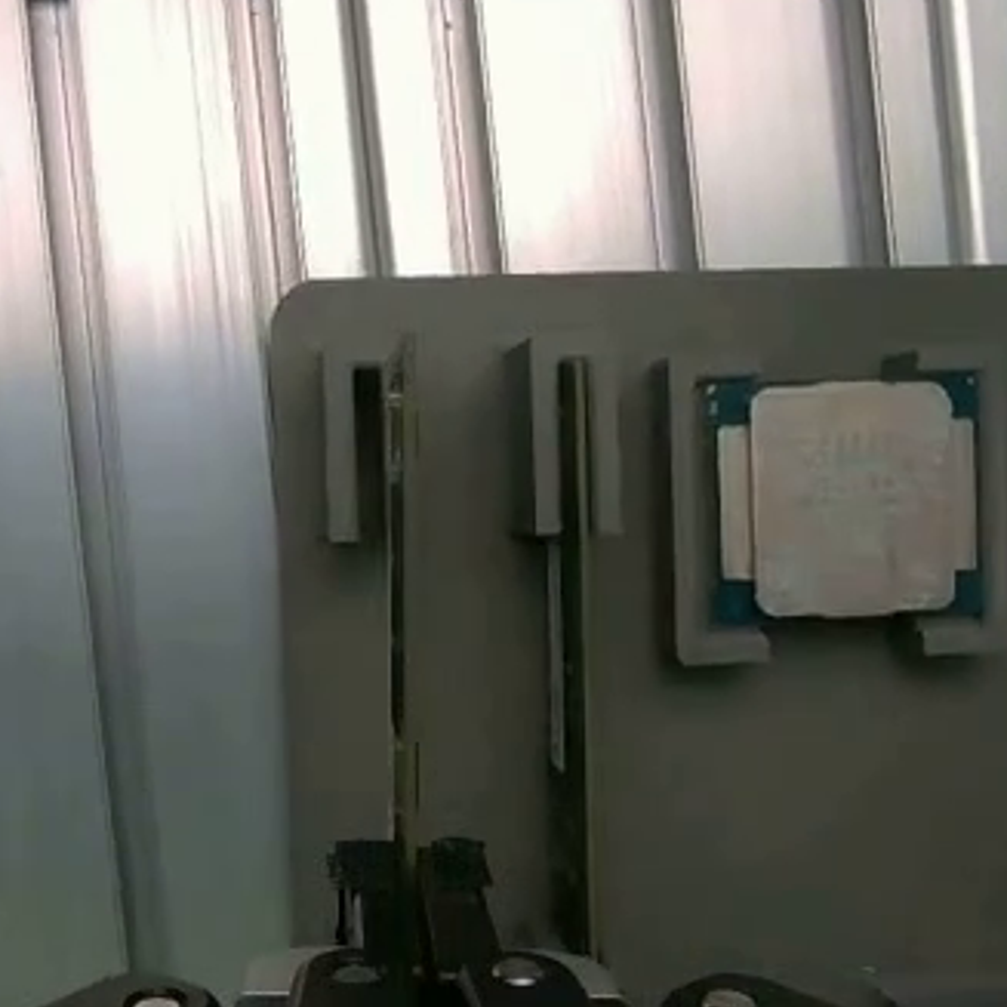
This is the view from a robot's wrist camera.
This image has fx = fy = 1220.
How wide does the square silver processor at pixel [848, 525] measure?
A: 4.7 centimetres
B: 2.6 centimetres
A: 4.7 centimetres
